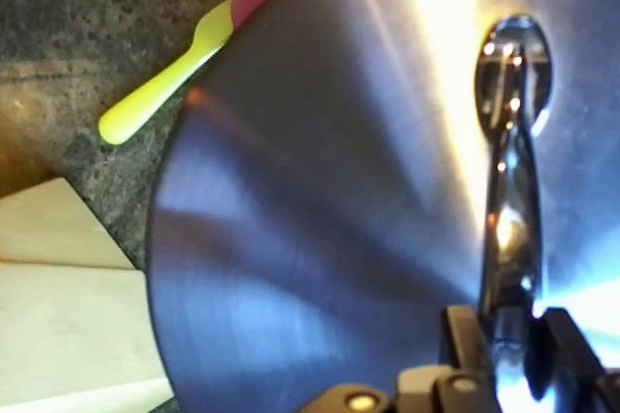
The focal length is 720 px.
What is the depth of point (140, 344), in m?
0.50
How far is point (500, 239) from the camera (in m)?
0.17
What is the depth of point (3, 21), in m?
0.51
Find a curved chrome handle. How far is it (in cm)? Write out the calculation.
Pixel: (512, 69)
Opposite edges: (513, 16), (513, 344)
Size in pixels = 344 - 16 = 328 px
Physical size ≈ 7.5 cm
Depth = focal length * physical size / size in pixels = 720 * 7.5 / 328 = 16.5 cm
